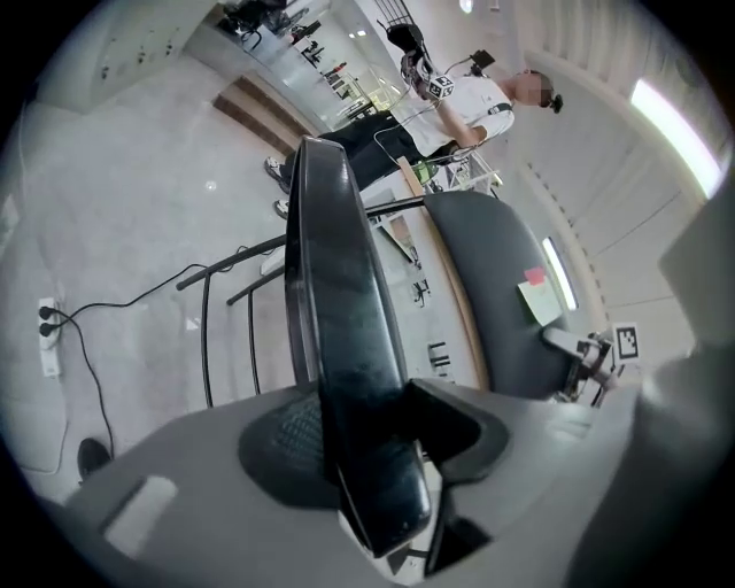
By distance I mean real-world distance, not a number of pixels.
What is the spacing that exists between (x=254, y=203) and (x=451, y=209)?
39.94 inches

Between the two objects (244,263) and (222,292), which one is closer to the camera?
(222,292)

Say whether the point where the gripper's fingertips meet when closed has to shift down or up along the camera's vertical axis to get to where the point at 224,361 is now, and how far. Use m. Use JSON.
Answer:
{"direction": "down", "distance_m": 0.189}

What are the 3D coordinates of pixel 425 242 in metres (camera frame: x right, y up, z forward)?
(0.117, 0.114, 0.366)

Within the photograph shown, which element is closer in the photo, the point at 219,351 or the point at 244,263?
the point at 219,351

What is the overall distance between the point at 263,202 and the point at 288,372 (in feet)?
3.122

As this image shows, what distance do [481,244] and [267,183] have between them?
125.9 centimetres

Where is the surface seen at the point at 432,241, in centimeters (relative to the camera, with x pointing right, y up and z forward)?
(13.0, 11.5, 35.7)

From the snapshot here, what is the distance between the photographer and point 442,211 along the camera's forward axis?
32.1 cm

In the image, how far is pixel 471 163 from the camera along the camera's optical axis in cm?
210.6

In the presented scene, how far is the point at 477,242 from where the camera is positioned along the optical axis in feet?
0.962

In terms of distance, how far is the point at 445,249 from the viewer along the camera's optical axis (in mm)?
338

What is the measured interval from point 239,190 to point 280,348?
87.2 cm

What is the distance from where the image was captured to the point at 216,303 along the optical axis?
1.725 feet

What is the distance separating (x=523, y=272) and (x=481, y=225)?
0.401 ft

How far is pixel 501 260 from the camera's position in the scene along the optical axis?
27.9cm

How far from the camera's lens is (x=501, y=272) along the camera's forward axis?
27.4 cm

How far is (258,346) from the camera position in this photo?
62.4 cm

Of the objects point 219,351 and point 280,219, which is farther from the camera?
point 280,219

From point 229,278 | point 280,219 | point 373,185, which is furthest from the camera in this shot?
point 280,219

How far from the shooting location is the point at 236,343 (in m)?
0.548

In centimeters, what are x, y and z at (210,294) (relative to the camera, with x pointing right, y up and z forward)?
(-61.2, -0.1, 51.5)

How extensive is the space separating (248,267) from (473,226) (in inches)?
33.85

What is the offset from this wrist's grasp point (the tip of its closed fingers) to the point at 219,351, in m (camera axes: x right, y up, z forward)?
(-0.555, -0.154, 0.375)

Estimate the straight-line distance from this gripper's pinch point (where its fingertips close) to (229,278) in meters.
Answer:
0.782

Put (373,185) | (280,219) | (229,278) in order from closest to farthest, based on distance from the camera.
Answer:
(373,185)
(229,278)
(280,219)
